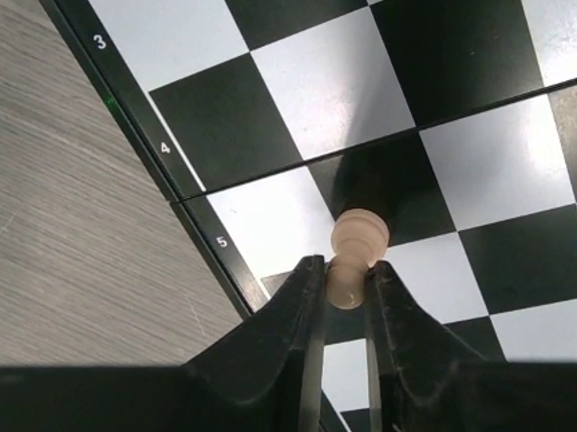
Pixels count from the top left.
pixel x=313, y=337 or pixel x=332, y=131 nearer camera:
pixel x=313, y=337
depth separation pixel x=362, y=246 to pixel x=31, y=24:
25 mm
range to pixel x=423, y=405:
42 mm
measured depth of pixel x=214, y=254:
182 mm
